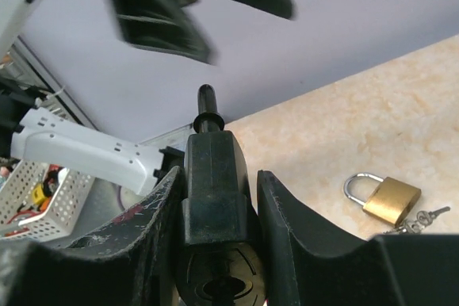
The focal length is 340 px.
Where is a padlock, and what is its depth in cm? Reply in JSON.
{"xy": [393, 197], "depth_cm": 46.9}
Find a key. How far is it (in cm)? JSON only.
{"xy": [426, 216], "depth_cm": 44.4}
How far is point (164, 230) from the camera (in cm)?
8.9
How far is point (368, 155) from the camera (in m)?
0.562
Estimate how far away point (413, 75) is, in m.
0.658
